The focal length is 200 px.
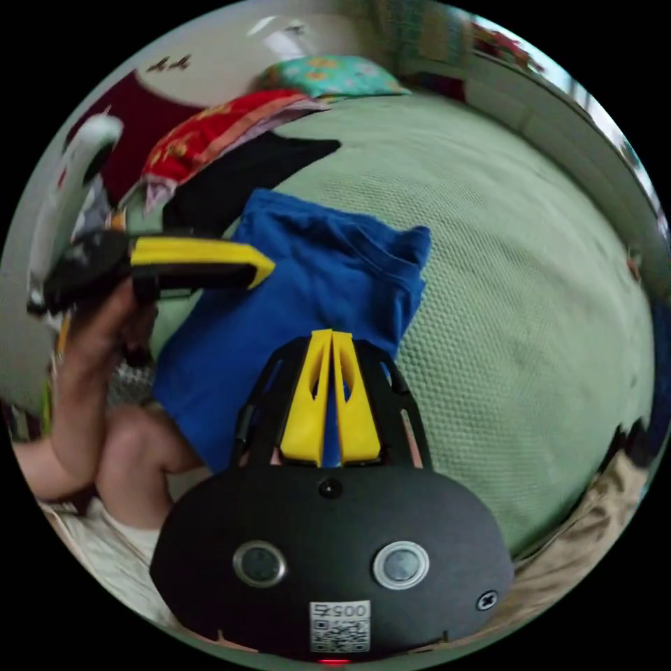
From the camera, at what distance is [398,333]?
16.6 cm

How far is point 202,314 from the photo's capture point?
189mm

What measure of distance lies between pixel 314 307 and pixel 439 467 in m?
0.193

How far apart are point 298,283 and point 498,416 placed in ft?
0.790

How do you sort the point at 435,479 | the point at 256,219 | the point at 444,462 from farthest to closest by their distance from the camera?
1. the point at 256,219
2. the point at 444,462
3. the point at 435,479

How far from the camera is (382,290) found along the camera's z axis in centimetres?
17.6

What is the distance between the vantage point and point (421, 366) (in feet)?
0.556

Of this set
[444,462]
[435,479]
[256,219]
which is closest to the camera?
[435,479]

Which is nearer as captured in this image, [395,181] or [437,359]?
[437,359]

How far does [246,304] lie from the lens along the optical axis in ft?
0.607

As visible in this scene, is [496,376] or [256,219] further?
[256,219]

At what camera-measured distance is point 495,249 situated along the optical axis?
0.183 metres

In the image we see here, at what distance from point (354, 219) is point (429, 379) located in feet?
0.611

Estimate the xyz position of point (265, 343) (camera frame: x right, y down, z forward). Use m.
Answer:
(-0.069, 0.003, 0.178)

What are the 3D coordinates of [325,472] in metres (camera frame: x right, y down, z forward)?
(-0.004, 0.038, 0.049)

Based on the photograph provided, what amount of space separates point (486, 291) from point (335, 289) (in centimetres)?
16.6

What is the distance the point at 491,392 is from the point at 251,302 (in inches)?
10.12

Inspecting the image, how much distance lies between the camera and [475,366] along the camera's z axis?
0.533ft

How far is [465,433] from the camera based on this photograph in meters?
0.149

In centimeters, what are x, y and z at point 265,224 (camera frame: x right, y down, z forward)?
(-8.2, -13.2, 19.3)

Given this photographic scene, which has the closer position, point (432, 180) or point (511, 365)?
point (511, 365)

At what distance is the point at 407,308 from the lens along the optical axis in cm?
17.1

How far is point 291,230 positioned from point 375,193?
0.127 m
